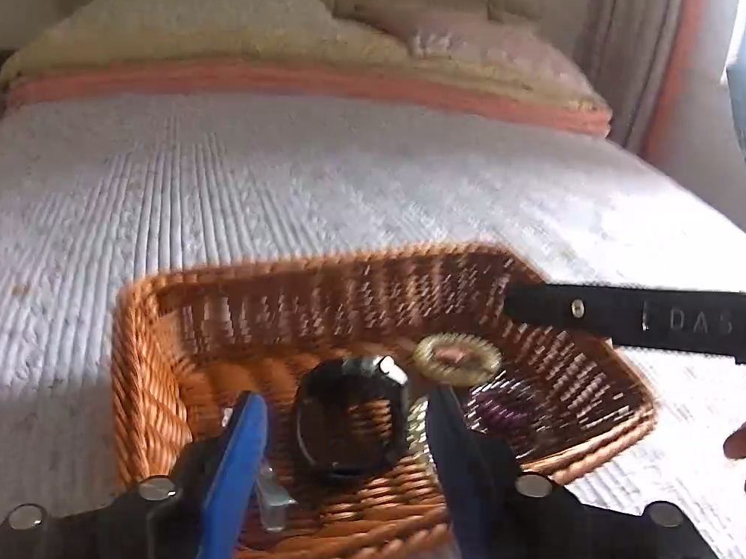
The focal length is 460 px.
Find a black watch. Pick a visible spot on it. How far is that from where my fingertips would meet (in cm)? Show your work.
Where the fingertips would meet: at (347, 406), depth ≈ 13.1 cm
Black watch: at (348, 419), depth ≈ 22.8 cm
Forward = object depth − fingertip depth = 22.8 − 13.1 = 9.7 cm
Right of the fingertips ≈ 0.1 cm
Down from the fingertips ≈ 3.3 cm
Total distance = √(forward² + right² + down²) = √(9.7² + 0.1² + 3.3²) = 10.2 cm
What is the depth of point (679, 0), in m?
1.253
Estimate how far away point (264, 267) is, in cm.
27.3
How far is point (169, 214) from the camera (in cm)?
43.8
